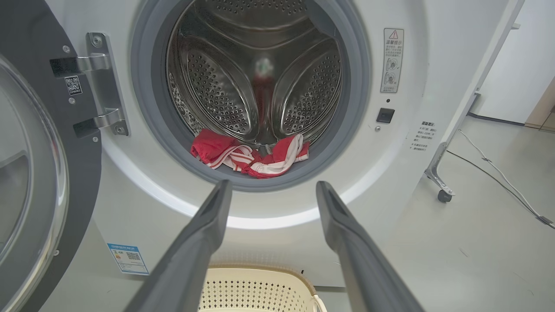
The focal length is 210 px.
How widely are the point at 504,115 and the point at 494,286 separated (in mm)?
3012

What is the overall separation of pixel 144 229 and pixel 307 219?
303mm

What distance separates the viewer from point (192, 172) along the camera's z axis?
354 millimetres

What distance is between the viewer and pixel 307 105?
0.639 m

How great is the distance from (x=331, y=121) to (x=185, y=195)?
0.281 meters

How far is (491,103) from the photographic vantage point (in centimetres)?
243.9

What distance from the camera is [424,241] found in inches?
28.47

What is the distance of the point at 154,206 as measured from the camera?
1.186 feet

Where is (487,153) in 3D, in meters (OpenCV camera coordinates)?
(1.609, -0.021, 1.534)

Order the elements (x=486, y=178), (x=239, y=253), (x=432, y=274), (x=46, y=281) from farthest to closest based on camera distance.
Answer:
(x=486, y=178) > (x=432, y=274) > (x=239, y=253) > (x=46, y=281)

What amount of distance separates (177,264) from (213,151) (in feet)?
1.053

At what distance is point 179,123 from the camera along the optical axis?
37.6 centimetres

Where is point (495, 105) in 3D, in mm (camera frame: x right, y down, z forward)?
(2691, -632, 2437)

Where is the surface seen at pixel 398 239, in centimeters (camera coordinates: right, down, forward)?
(42.0, 28.9, 71.7)

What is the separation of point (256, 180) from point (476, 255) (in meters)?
0.845

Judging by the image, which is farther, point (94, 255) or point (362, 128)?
point (94, 255)

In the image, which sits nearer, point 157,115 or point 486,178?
point 157,115

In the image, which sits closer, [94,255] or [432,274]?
[94,255]

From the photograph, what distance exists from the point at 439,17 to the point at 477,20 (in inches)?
1.93

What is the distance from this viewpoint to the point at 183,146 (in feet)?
1.098

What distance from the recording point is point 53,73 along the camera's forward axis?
0.202m

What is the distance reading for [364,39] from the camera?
25.2 cm

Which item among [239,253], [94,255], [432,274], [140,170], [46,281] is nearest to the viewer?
[46,281]
